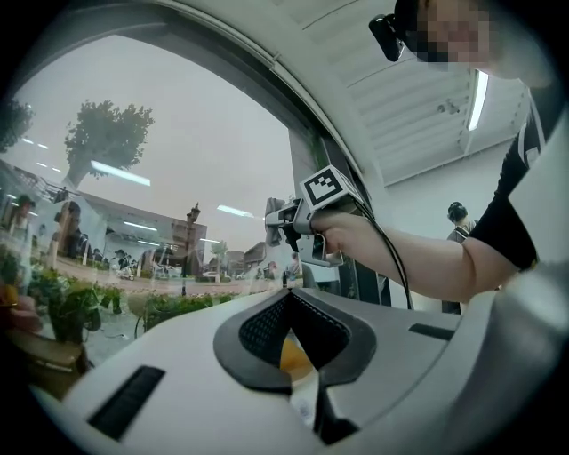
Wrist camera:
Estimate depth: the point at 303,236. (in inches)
9.0 in
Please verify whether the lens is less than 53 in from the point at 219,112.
yes
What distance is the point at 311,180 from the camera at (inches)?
8.6 in
